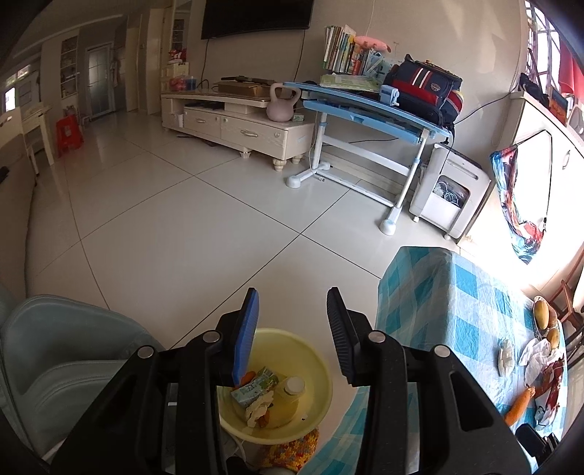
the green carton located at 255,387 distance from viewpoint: 453 mm
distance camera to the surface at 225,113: 1374 mm
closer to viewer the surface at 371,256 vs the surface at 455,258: The surface at 455,258
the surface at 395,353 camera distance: 67 mm
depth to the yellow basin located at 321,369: 347 mm
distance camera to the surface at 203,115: 1491 mm
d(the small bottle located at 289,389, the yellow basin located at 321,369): 103 mm
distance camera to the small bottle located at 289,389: 385 mm
